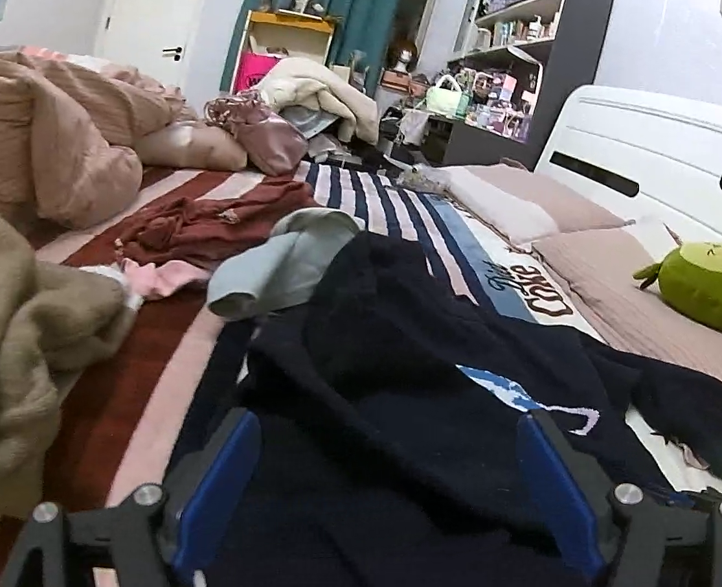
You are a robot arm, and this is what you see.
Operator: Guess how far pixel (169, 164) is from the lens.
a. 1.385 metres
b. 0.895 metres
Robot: b
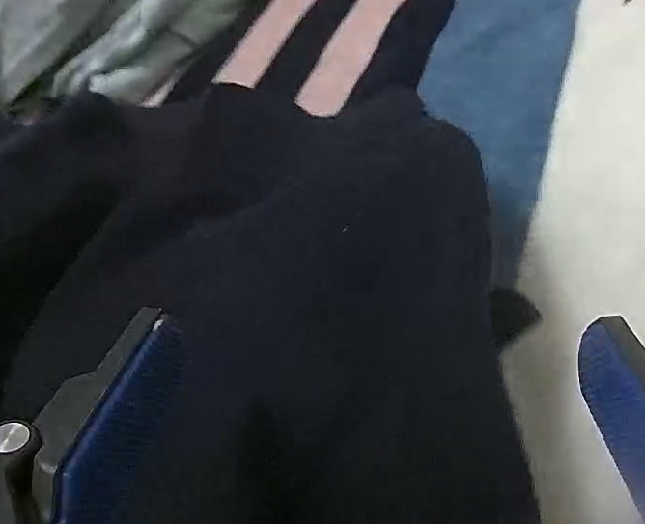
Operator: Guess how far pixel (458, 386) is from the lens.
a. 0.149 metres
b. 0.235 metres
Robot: a
